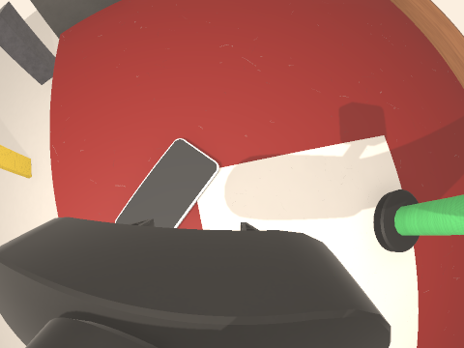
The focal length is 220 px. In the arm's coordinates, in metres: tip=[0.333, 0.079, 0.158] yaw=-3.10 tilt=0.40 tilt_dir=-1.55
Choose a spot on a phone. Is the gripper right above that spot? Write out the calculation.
Phone: at (171, 187)
Spot straight below the gripper: (213, 226)
Offset right in the picture ≈ -0.051 m
Offset up in the picture ≈ 0.046 m
Picture right, in the arm's axes = (cos(yaw), sin(yaw)) = (cos(-3.10), sin(-3.10)) = (-0.999, -0.042)
Picture up, in the arm's axes = (-sin(yaw), cos(yaw)) = (0.042, -0.999)
Move = offset right * picture right + offset up * picture up = -0.051 * (-0.999, -0.042) + 0.046 * (0.042, -0.999) = (0.053, -0.044) m
Goal = tip + move = (0.333, 0.079) + (0.053, -0.044) = (0.386, 0.035) m
Distance to move = sqrt(0.053^2 + (-0.044)^2) = 0.069 m
Lined up (within 0.02 m)? 0.069 >= 0.02, so no
